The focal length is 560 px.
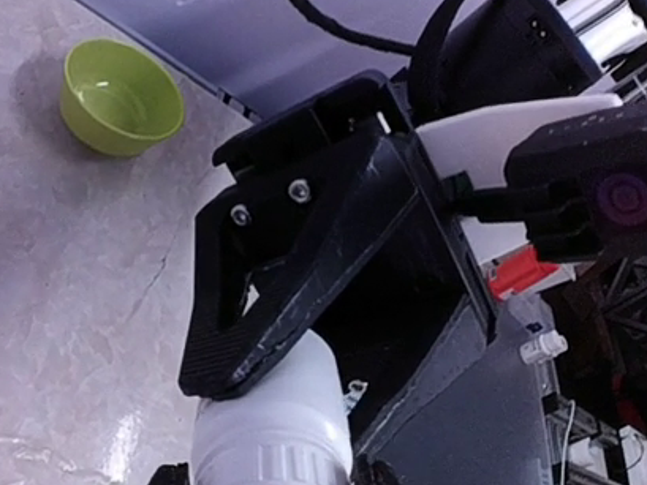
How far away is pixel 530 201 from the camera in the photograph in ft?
0.464

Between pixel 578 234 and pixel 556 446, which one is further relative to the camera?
pixel 556 446

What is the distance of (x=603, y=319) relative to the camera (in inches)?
125.76

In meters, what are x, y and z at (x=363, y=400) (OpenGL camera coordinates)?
(0.010, -0.039, -0.134)

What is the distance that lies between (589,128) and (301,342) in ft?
0.281

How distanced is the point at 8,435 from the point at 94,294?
0.122 metres

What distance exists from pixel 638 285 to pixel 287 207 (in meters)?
3.953

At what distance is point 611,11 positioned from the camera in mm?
327

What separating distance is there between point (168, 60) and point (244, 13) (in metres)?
0.105

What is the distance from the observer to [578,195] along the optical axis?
13.2 centimetres

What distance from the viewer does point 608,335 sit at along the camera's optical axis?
10.045 ft

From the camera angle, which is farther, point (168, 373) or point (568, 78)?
point (168, 373)

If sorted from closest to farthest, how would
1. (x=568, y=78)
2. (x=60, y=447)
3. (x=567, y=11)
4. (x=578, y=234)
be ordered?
(x=578, y=234), (x=568, y=78), (x=60, y=447), (x=567, y=11)

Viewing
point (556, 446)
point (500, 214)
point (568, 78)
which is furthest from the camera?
point (556, 446)

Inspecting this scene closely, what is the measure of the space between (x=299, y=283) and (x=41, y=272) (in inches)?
11.62

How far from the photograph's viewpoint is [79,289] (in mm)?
362

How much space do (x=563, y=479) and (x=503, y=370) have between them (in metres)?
0.182

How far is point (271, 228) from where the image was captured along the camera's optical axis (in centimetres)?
15.0

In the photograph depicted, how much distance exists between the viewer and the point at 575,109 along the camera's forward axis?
0.471 feet

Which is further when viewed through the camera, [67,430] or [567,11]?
[567,11]

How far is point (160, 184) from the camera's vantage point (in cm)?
46.8

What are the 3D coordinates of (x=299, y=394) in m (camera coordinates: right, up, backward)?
(-0.004, -0.028, -0.103)

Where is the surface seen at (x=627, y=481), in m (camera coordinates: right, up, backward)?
(0.541, -0.421, -0.830)
